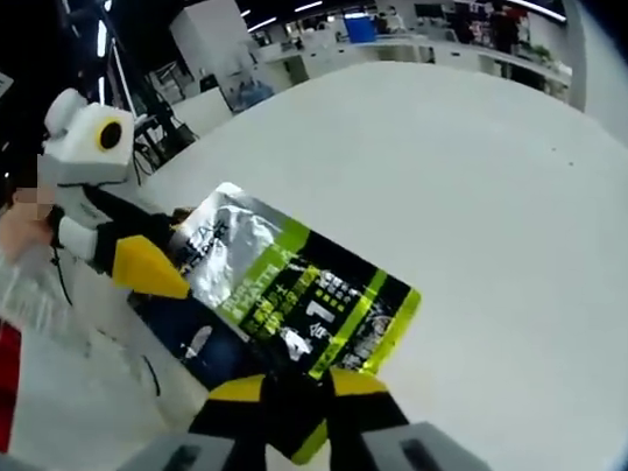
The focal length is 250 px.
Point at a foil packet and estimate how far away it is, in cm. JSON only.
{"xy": [314, 306], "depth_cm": 13.1}
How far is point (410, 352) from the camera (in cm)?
11.5
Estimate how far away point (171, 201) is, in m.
0.323
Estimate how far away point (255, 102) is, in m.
2.794
